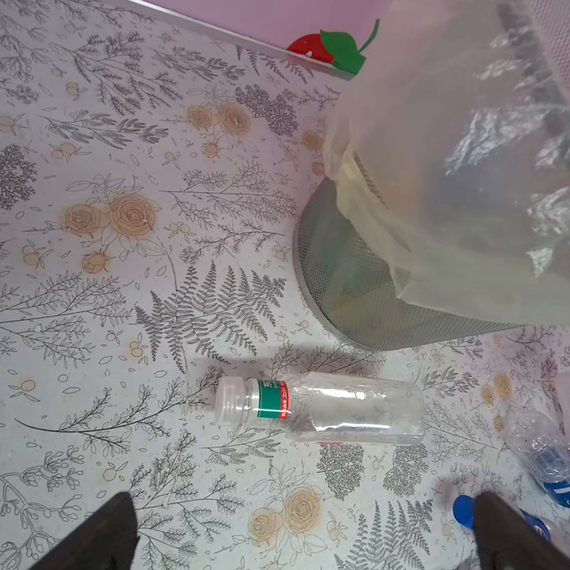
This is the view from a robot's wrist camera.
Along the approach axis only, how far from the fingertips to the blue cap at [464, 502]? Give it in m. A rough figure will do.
0.19 m

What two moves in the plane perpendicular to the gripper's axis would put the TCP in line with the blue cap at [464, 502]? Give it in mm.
172 mm right, then 265 mm down

